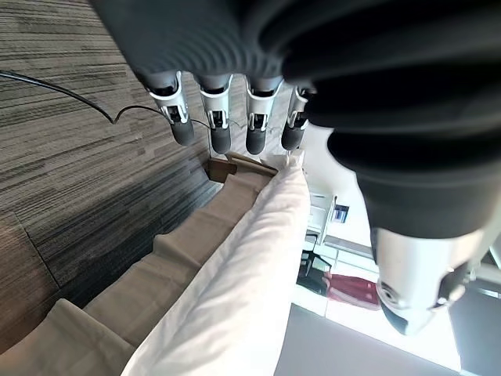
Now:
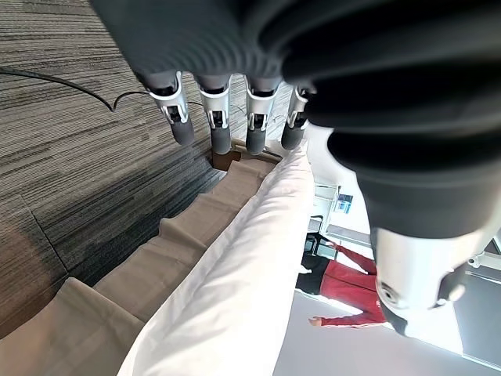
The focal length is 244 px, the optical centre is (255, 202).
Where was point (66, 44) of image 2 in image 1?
[61, 62]
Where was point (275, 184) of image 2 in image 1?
[270, 198]
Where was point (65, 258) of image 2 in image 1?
[57, 274]
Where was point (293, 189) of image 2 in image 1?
[288, 203]
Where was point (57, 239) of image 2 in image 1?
[50, 255]
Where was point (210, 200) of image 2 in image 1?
[206, 215]
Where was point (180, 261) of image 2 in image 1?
[173, 280]
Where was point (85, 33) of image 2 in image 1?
[81, 51]
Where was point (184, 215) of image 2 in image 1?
[178, 232]
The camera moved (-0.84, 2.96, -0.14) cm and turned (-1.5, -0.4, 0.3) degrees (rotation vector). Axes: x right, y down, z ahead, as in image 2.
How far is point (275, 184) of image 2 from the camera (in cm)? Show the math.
Same point in image 1: (270, 198)
Lens distortion: small
With the camera's turn undone = (270, 198) rotated by (1.5, 0.4, -0.3) degrees = (272, 192)
Shift in y = 192 - 184 = 8 px, too small to triangulate
Depth by eye ≈ 88.4 cm
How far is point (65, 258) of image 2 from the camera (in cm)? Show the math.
Same point in image 1: (57, 274)
Lens distortion: small
With the camera's turn undone = (57, 274) rotated by (1.5, 0.4, -0.3) degrees = (62, 268)
Shift in y = 268 - 258 = 10 px
Pixels from centre = 268 - 202 = 66 px
Depth = (focal length × move down - pixels from centre × move ahead) / shift = (244 × 2.96 - 66 × (-0.14)) / 10 = (722.24 - (-9.24)) / 10 = 731.48 / 10 = 73.1 cm
